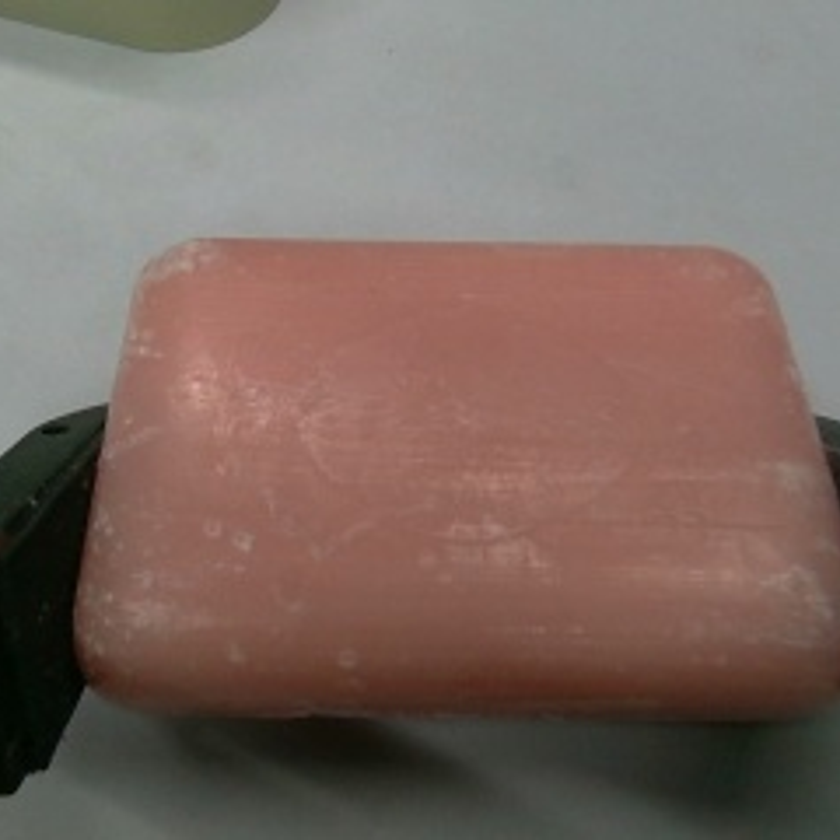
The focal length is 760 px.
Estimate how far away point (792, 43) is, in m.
0.149
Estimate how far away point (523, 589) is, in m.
0.064
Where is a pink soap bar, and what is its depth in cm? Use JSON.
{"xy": [467, 502], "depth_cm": 6.8}
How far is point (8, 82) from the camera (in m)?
0.143
